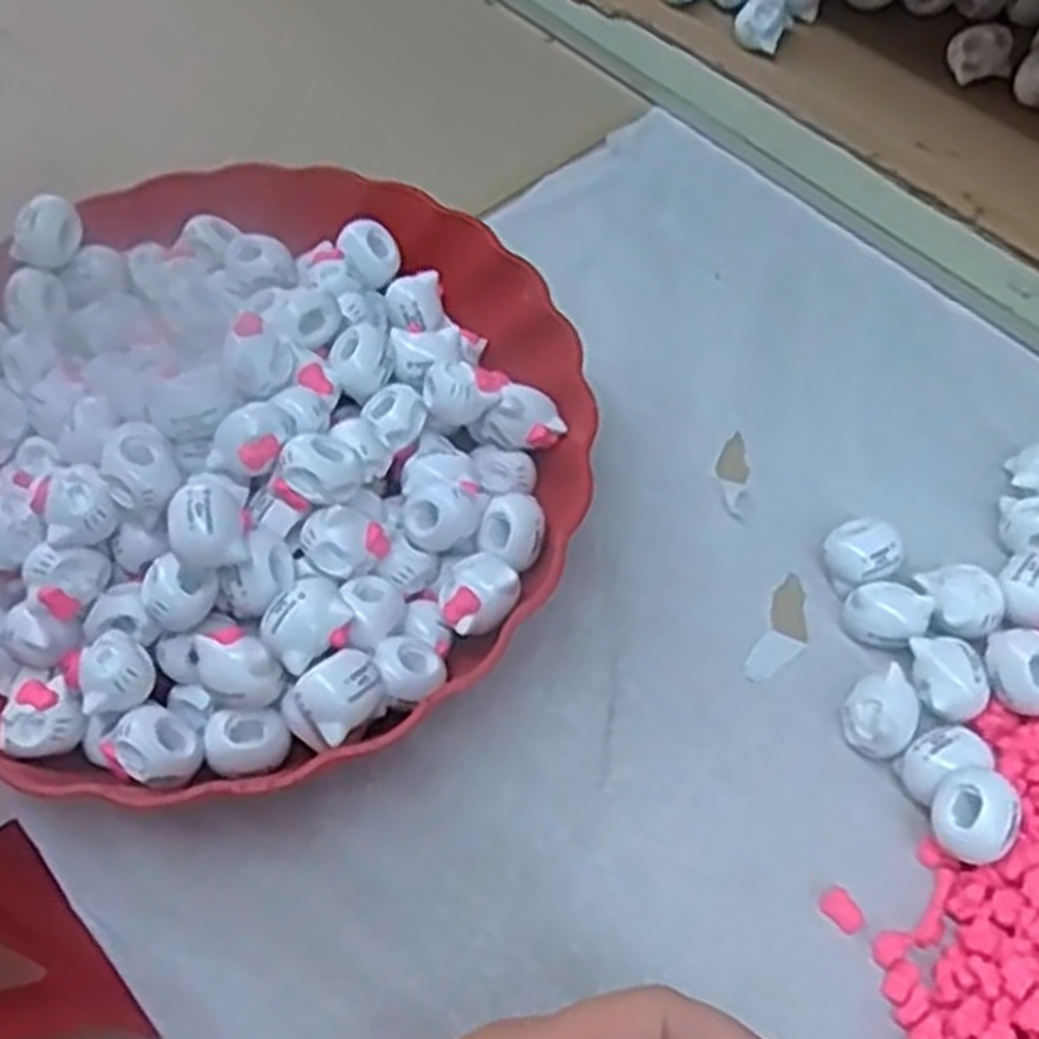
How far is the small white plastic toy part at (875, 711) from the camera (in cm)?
33.3
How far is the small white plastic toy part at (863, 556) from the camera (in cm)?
36.3
